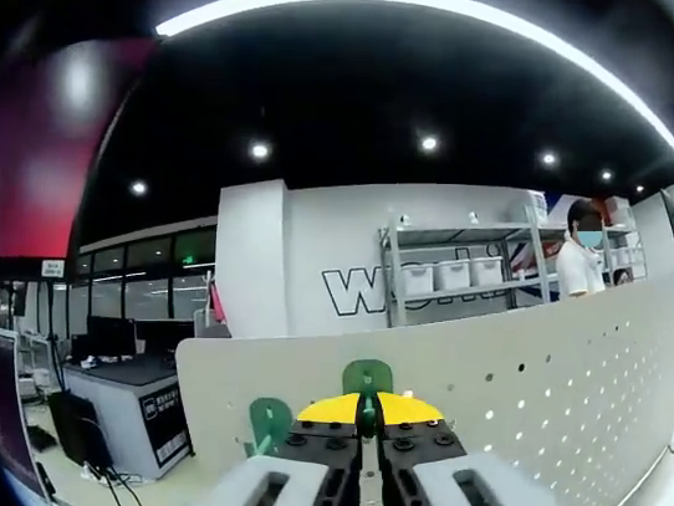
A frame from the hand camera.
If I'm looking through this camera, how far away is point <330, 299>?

260.6cm

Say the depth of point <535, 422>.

11.2cm

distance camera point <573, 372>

11.8cm

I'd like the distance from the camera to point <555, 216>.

279.8cm

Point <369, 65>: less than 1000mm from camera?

no

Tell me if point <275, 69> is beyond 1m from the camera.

yes

